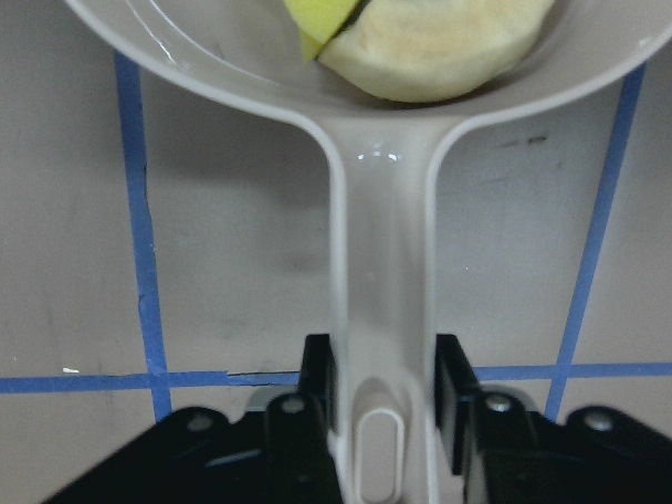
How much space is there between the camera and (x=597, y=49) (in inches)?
6.26

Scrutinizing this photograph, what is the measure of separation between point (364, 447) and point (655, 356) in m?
0.24

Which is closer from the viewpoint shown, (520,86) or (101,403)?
(520,86)

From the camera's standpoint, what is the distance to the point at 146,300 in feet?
0.85

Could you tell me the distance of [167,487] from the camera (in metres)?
0.09

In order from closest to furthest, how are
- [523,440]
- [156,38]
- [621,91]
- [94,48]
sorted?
[523,440]
[156,38]
[94,48]
[621,91]

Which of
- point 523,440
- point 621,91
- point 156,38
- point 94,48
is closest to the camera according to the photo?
point 523,440

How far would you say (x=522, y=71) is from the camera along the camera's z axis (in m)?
0.18

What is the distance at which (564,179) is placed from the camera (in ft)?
0.88

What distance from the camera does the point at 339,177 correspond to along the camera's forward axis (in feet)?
0.48

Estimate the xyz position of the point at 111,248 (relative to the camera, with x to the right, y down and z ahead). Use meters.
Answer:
(-0.110, -0.002, 0.251)

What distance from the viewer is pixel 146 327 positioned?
0.27m

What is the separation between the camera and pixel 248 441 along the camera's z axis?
0.328 ft

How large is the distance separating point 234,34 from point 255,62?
1.2cm

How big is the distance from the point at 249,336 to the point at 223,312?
0.02 meters

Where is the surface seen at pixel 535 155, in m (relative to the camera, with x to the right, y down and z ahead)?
(0.103, -0.050, 0.264)

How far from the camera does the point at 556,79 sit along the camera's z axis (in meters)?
0.16

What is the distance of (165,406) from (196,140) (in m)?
0.14

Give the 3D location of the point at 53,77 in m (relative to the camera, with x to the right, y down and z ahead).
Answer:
(-0.125, -0.077, 0.228)

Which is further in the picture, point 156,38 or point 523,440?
point 156,38

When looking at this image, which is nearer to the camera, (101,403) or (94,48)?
(94,48)

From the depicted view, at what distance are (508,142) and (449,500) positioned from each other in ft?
0.62

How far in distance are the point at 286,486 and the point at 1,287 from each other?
230 millimetres
